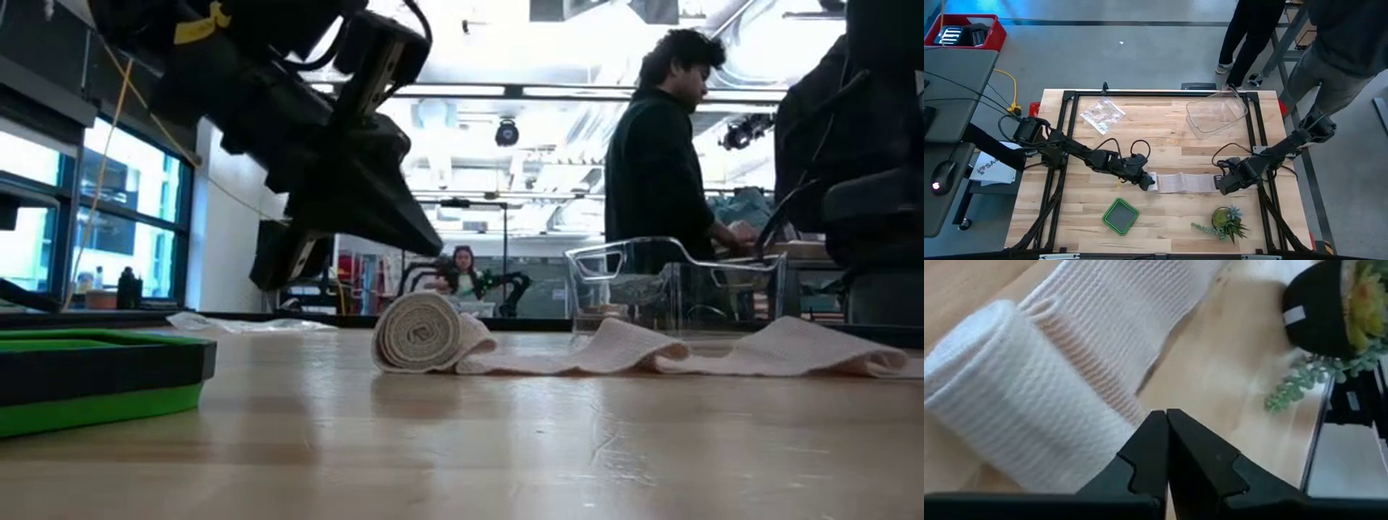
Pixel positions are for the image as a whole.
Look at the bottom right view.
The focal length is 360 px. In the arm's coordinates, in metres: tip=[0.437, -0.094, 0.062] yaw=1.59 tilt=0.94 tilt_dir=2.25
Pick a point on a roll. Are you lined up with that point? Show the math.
Roll: pixel (1024, 410)
Spot straight below the gripper: (1083, 425)
Error right in the picture ≈ -0.026 m
Error up in the picture ≈ 0.005 m
Picture right, in the arm's axes = (cos(yaw), sin(yaw)) = (cos(1.59), sin(1.59)) = (-0.019, 1.000)
Picture up, in the arm's axes = (-sin(yaw), cos(yaw)) = (-1.000, -0.019)
Move = error right × picture right + error up × picture up = -0.026 × (-0.019, 1.000) + 0.005 × (-1.000, -0.019) = (-0.005, -0.026) m
New position = tip + move = (0.437, -0.094) + (-0.005, -0.026) = (0.432, -0.120) m
Distance to move = √((-0.005)² + (-0.026)²) = 0.026 m
Lined up (within 0.02 m)? 0.026 ≥ 0.02, so no
